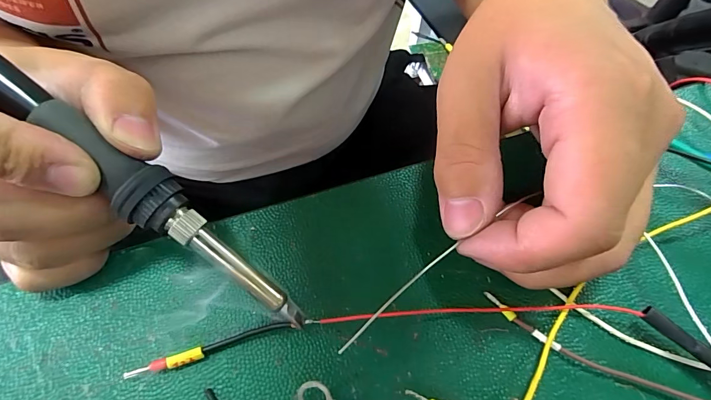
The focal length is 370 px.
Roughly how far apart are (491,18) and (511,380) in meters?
0.14

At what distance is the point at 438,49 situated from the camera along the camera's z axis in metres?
0.98

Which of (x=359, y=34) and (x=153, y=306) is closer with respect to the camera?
(x=153, y=306)

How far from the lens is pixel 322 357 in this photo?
14.2 centimetres

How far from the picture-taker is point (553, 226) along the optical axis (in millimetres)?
105

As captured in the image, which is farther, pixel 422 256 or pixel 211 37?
pixel 211 37

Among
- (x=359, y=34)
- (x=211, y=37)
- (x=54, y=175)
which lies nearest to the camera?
(x=54, y=175)

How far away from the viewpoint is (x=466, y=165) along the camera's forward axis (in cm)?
12.5

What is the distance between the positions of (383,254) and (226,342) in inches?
2.83

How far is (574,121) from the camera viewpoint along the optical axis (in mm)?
104

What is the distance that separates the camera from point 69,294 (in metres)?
0.15

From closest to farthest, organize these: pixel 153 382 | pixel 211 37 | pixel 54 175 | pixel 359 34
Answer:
pixel 54 175
pixel 153 382
pixel 211 37
pixel 359 34

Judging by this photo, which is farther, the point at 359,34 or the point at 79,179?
the point at 359,34

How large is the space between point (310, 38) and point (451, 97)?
6.52 inches

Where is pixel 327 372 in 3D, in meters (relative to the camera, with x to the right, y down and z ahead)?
(-0.011, 0.065, 0.140)

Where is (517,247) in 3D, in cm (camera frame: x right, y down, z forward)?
(4.8, 1.4, 11.2)

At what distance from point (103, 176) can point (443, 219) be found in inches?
4.61

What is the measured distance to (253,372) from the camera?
0.459ft

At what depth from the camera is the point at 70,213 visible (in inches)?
4.95

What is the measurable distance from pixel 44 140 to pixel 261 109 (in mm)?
182

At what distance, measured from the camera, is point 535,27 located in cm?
11.8

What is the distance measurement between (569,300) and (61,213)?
18.8 cm

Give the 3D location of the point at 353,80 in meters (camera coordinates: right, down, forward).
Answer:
(-0.002, -0.106, 0.329)
